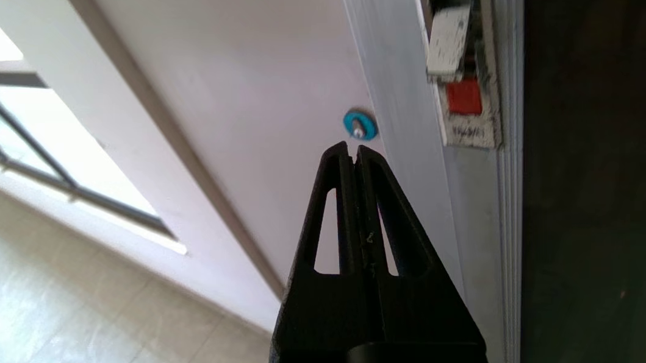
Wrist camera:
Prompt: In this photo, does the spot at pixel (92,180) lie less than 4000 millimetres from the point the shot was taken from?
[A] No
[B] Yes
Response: B

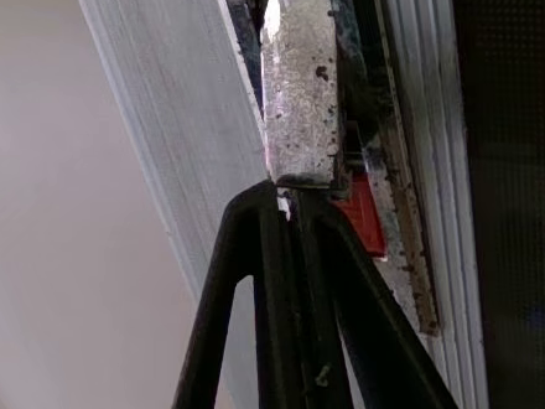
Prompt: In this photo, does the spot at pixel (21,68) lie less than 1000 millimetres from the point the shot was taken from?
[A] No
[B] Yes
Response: B

